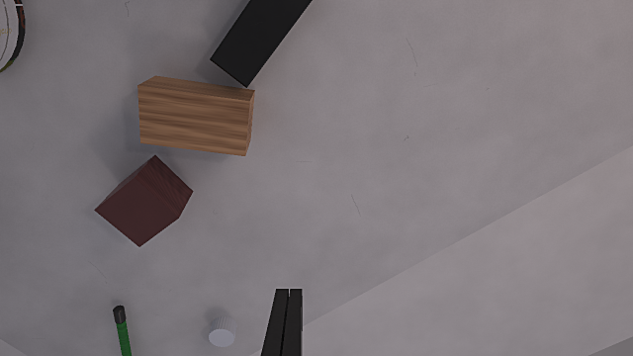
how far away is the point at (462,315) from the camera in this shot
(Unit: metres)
about 0.328m
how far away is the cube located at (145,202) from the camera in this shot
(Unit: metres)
about 0.224m
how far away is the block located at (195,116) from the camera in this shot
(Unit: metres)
about 0.210m
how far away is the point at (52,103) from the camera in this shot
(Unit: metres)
about 0.231m
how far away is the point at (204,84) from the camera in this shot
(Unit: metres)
about 0.226m
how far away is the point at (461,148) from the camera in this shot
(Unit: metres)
about 0.257m
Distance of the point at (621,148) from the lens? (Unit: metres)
about 0.263m
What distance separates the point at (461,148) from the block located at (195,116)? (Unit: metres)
about 0.176m
